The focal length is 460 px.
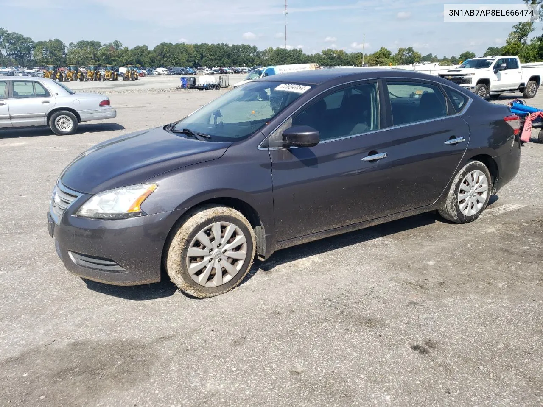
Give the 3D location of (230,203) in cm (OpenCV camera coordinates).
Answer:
(-31, 0, 355)

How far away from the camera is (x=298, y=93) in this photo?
397 centimetres

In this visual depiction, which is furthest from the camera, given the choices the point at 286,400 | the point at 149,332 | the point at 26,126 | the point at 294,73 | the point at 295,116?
the point at 26,126

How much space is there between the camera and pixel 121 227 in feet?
10.3

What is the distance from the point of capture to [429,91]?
4664mm

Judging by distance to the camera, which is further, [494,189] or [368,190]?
[494,189]

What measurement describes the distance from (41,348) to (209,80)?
130 feet

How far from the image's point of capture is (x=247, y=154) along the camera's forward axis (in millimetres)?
3551

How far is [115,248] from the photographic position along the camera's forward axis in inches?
124

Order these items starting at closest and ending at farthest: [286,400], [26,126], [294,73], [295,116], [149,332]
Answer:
1. [286,400]
2. [149,332]
3. [295,116]
4. [294,73]
5. [26,126]

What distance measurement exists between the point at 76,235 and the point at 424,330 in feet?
8.11

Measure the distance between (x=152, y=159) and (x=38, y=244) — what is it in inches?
77.0

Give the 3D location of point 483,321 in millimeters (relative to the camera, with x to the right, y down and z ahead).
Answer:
(1454, 810, 3146)

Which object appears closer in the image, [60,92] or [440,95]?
[440,95]

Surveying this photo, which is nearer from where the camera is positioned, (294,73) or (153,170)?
(153,170)

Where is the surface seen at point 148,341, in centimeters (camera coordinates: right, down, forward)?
(-79, 89, 296)

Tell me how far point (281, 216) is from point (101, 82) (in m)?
61.7

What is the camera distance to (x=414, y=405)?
236 cm

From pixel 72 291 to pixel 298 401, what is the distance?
2.15 metres

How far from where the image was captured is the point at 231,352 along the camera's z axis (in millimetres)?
2811

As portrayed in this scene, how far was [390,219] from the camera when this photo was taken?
4.39m

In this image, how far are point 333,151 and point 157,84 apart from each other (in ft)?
161

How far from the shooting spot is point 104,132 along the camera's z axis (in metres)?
12.8
